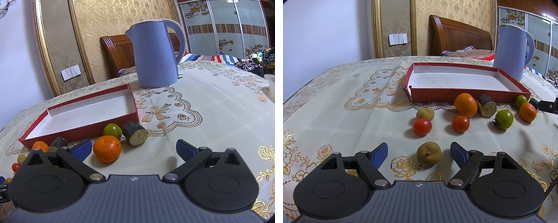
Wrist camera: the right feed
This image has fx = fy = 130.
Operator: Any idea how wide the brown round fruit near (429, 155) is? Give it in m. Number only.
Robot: 0.029
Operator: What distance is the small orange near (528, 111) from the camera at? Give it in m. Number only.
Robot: 0.193
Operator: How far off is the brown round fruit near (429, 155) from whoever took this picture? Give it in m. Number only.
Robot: 0.135
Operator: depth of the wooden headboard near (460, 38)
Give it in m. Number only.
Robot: 1.356
